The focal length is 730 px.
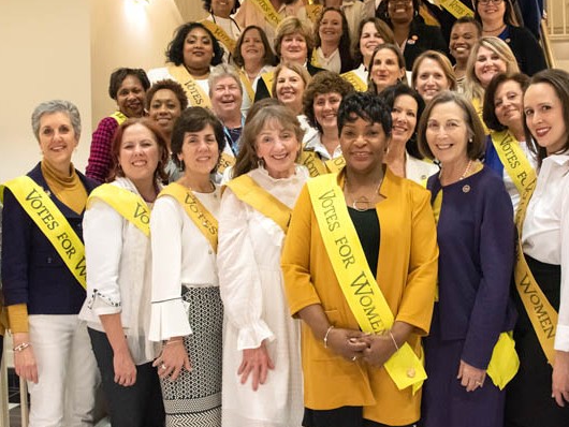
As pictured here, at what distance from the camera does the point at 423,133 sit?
2.35 metres

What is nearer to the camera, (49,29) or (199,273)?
(199,273)

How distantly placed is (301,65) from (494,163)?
4.67ft

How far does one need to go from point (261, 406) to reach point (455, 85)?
5.64 ft

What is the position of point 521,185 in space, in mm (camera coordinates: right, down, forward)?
(781, -94, 2368)

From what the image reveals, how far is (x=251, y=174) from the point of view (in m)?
2.50

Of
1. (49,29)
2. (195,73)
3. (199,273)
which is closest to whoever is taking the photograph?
(199,273)

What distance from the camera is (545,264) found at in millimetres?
2105

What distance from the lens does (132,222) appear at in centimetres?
253

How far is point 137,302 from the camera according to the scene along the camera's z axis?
2.54 metres

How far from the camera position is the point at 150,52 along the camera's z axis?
690 centimetres

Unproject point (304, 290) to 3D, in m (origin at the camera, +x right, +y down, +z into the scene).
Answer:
(0.06, 0.23, 2.16)

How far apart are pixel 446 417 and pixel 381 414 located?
0.19 metres

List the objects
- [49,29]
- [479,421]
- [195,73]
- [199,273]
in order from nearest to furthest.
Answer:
[479,421] < [199,273] < [195,73] < [49,29]

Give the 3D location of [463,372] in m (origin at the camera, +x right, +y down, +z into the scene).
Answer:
(0.51, 0.46, 2.08)

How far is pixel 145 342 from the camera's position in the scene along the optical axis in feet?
8.27

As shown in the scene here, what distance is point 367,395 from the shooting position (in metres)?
2.14

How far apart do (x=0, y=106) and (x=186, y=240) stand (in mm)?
3737

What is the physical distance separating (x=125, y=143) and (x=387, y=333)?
120 centimetres

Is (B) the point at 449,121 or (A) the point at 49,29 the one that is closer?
(B) the point at 449,121

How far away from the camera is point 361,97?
7.15 feet

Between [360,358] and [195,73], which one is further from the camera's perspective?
[195,73]

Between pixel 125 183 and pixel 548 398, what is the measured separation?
1594 mm
